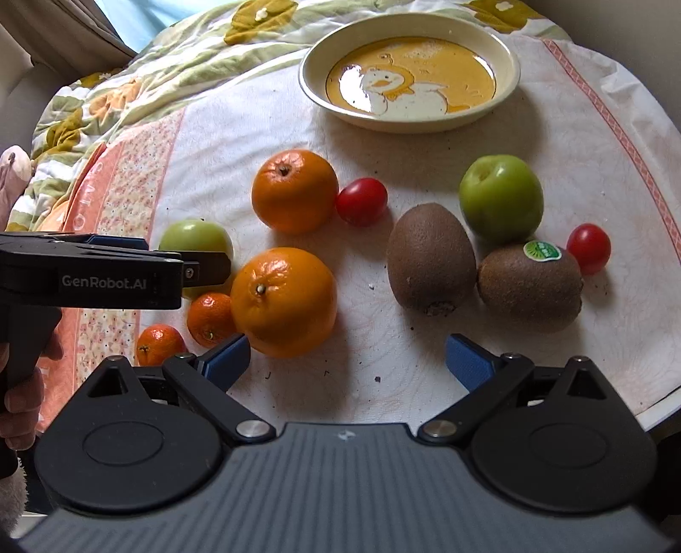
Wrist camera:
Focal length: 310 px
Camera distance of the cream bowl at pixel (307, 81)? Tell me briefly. It's roughly 0.241 m from the lens.
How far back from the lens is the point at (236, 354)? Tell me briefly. Depth: 0.116 m.
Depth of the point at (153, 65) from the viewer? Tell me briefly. Its depth is about 0.817 m.
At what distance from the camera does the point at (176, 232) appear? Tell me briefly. 0.191 m from the camera.
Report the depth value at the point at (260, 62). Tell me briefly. It's 0.657 m away.
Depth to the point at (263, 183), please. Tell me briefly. It's about 0.192 m away.
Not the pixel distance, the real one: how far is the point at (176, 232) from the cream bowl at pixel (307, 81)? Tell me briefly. I get 0.165 m.
